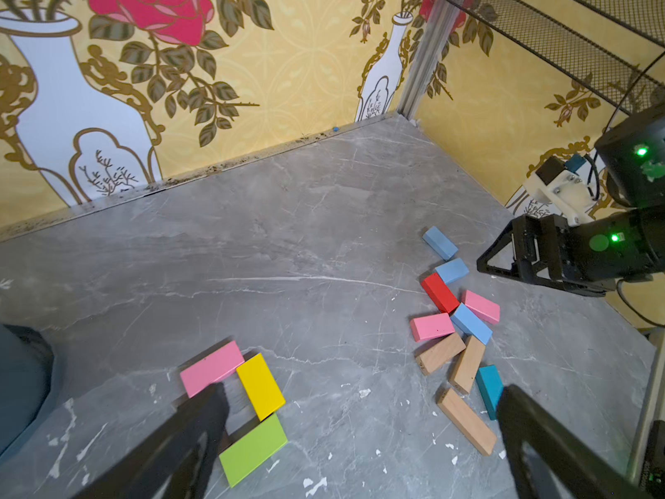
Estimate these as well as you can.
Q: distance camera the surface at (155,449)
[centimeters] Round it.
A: roughly 7 cm
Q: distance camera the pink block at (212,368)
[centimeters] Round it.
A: roughly 32 cm
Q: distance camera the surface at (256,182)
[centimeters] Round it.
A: roughly 50 cm
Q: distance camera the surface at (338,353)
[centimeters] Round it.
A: roughly 37 cm
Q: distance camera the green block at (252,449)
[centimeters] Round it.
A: roughly 29 cm
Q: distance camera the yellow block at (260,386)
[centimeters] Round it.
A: roughly 32 cm
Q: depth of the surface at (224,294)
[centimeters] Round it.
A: roughly 38 cm
